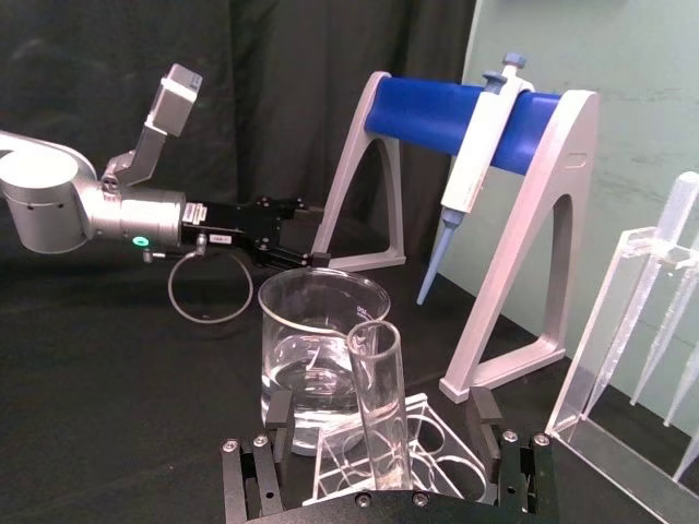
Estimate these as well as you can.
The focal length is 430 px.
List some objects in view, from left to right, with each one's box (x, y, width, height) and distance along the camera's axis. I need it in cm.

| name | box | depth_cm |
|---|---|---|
| glass beaker | [258, 267, 132, 188] | 36.0 |
| clear acrylic pipette rack | [546, 172, 153, 352] | 71.2 |
| white pipette | [583, 171, 116, 246] | 28.0 |
| white pipette | [630, 235, 69, 170] | 29.1 |

